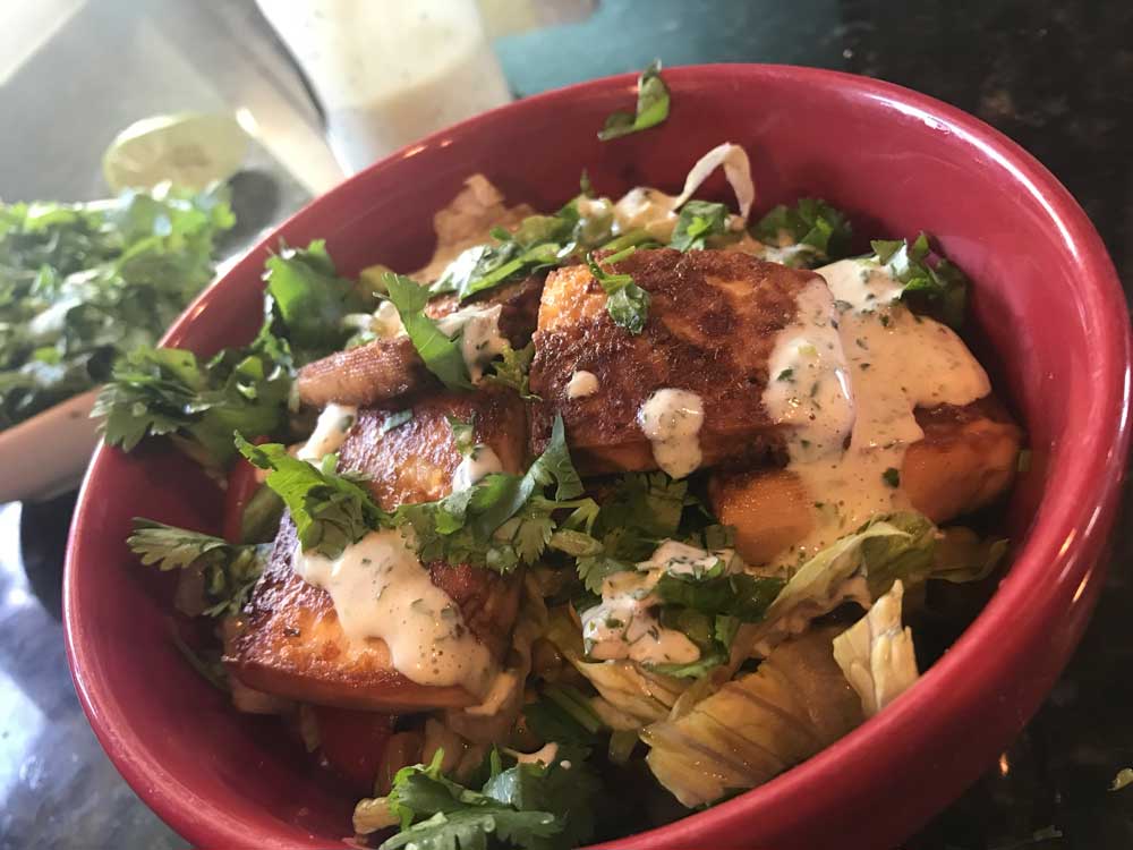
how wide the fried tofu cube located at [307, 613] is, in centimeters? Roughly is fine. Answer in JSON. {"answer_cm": 4}
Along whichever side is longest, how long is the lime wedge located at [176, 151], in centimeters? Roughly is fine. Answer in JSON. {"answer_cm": 4}
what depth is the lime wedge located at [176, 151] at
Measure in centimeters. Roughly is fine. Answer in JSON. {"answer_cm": 45}
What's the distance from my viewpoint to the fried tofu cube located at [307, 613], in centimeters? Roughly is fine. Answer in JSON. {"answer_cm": 25}
